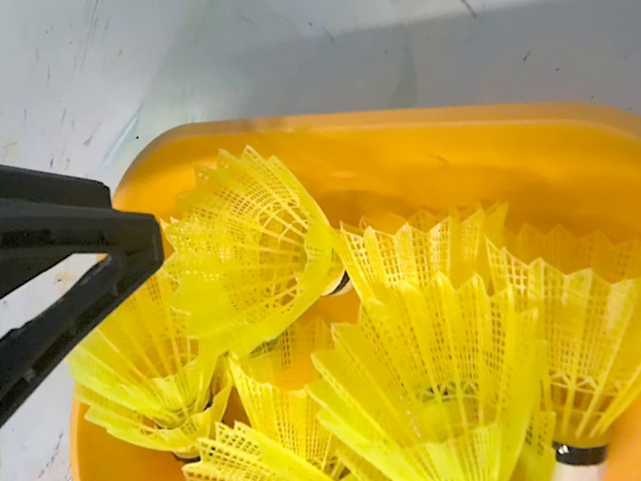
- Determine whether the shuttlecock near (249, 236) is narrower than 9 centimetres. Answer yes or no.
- yes
